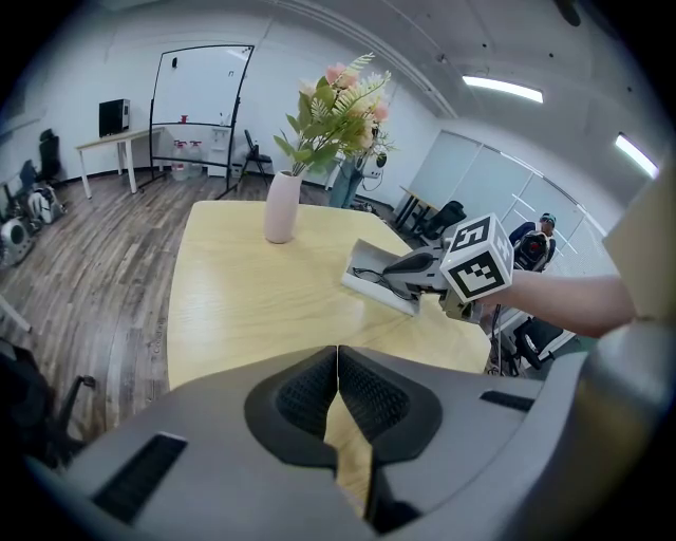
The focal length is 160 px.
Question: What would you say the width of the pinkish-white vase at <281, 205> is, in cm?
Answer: 5.3 cm.

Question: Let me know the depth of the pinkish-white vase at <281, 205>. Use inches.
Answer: 9.8 in.

